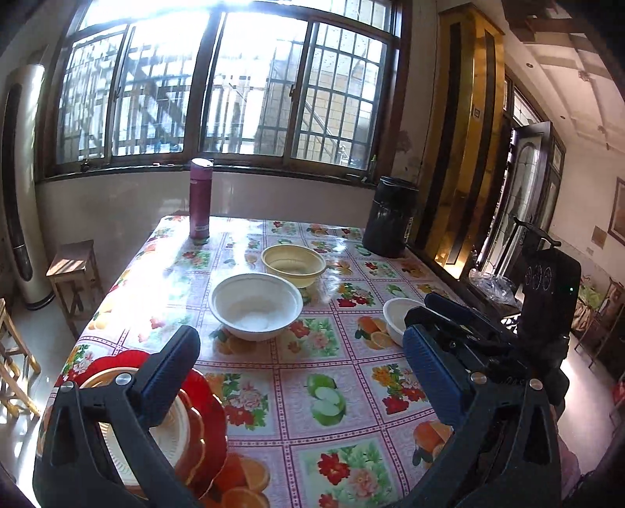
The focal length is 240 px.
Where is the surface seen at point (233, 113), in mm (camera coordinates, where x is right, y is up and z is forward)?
(-425, 910, 1303)

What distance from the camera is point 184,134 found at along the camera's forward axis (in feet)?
4.183

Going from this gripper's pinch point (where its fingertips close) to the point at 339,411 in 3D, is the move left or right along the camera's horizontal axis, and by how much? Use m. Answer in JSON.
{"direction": "right", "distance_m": 0.050}

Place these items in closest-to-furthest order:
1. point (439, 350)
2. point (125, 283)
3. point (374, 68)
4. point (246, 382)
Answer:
point (439, 350)
point (246, 382)
point (125, 283)
point (374, 68)

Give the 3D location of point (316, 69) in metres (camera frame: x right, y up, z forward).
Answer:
(0.117, 1.316, 1.325)

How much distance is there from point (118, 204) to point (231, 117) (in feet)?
3.063

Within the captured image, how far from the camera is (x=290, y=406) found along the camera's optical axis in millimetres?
263

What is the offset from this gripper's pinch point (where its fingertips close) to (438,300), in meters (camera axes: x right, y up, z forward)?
(0.148, -0.013, 0.094)

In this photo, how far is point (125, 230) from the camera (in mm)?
1308

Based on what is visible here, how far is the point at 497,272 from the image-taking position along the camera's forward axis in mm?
1364

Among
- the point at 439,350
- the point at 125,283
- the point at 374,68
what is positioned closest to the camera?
the point at 439,350

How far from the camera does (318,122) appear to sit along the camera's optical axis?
152.1cm

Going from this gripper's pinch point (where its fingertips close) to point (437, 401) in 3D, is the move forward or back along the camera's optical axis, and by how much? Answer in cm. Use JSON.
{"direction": "back", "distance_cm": 6.2}

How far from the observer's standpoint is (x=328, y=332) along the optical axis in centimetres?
40.3

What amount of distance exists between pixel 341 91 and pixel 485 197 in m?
1.319

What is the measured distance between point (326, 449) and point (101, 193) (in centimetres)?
176.3

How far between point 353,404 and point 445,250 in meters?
1.598

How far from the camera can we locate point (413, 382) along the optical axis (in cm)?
31.0

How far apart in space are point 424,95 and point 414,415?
1849 mm

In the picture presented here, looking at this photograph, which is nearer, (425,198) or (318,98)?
(318,98)

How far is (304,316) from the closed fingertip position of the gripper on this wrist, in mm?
311

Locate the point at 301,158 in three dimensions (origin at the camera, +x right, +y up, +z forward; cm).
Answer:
(0.9, 68.5, 160.1)

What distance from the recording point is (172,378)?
78 millimetres

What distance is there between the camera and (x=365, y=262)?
2.244ft

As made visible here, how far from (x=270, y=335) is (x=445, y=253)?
64.02 inches

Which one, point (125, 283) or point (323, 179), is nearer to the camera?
point (125, 283)
